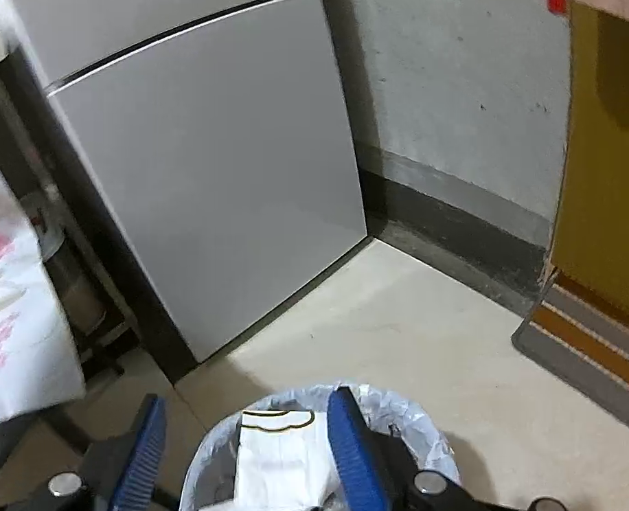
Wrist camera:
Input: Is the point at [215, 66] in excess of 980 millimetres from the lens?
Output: No.
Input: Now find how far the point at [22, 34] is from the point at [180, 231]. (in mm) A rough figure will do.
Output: Approximately 401 millimetres.
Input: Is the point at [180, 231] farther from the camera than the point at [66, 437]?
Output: Yes.
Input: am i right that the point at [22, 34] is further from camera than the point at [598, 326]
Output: No.
